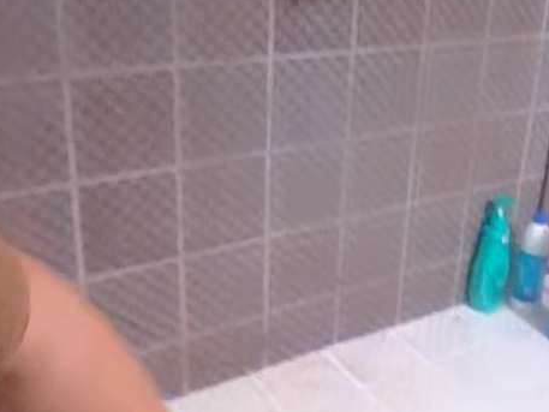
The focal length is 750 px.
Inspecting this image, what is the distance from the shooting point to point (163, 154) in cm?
110.0

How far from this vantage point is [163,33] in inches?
41.13

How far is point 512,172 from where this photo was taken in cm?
144.2

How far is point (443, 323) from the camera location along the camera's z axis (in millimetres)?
1502

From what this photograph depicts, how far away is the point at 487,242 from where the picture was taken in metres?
1.48

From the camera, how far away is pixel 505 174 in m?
1.44

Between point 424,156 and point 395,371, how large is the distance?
0.41 metres

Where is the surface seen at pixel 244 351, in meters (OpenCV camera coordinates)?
(-0.050, 0.250, 1.305)

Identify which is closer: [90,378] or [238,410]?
[90,378]

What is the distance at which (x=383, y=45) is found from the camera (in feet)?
4.00

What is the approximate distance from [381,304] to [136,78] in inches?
26.03

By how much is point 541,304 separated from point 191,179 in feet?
2.57

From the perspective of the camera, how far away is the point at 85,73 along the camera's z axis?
1023 mm

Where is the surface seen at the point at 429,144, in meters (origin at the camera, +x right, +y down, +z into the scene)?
(0.281, -0.111, 1.336)

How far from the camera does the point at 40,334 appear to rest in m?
0.38

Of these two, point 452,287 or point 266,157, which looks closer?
point 266,157

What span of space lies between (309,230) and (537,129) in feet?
1.67

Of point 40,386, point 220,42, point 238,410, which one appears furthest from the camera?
point 238,410

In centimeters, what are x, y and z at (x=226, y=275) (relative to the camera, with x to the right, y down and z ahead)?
(-7.7, 11.4, 124.3)

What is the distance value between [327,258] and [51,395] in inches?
37.35

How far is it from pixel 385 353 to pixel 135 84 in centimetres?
70.8

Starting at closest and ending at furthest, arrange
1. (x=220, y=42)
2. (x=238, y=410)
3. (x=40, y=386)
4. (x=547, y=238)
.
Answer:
(x=40, y=386)
(x=220, y=42)
(x=238, y=410)
(x=547, y=238)

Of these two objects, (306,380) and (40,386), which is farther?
(306,380)
